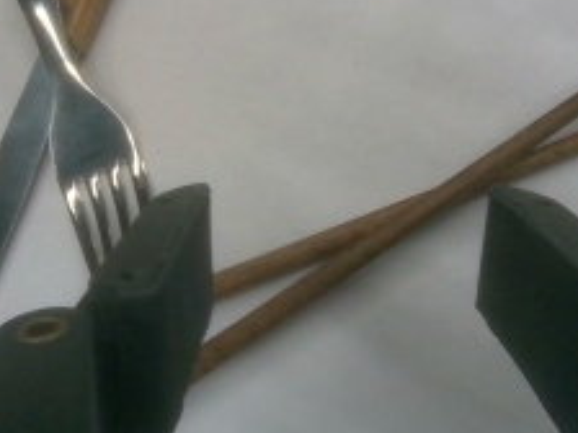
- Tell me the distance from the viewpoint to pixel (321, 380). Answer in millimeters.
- Approximately 136 mm
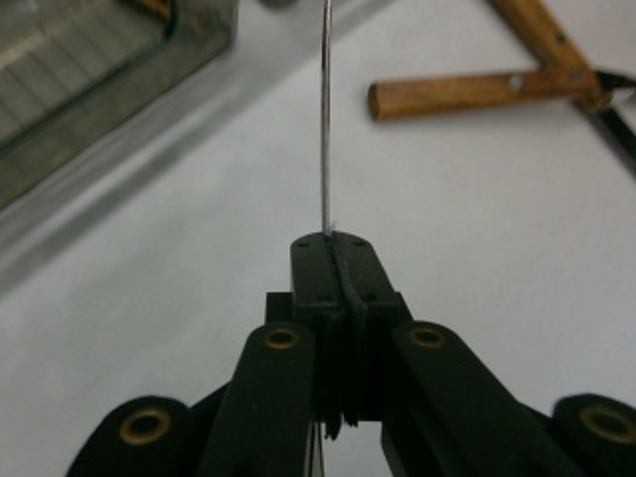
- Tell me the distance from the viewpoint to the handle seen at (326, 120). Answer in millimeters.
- Approximately 179 mm
